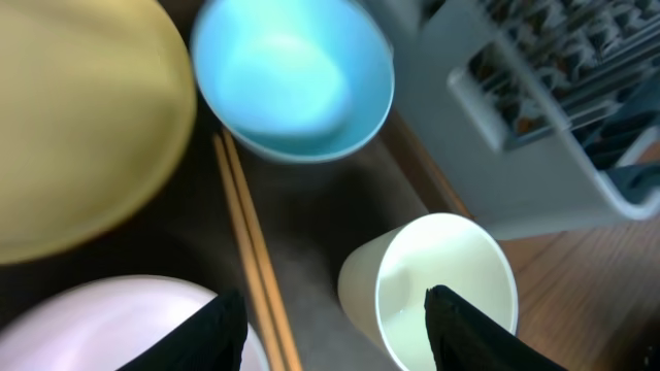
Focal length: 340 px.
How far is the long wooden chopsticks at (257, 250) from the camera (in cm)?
20.9
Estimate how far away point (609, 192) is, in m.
0.18
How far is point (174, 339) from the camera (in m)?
0.07
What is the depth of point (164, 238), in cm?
19.7
